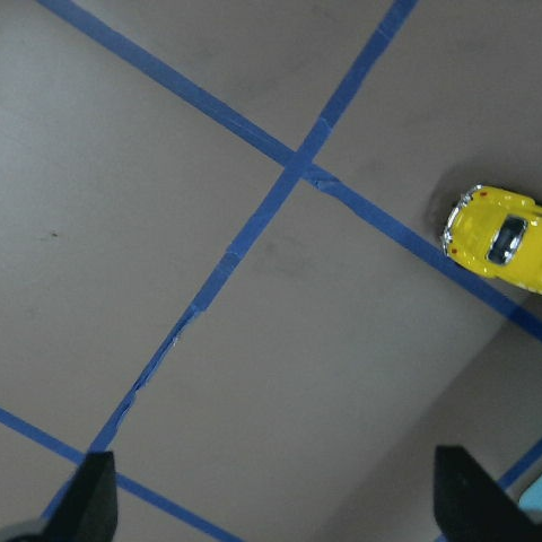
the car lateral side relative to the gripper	right
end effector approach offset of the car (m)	0.12
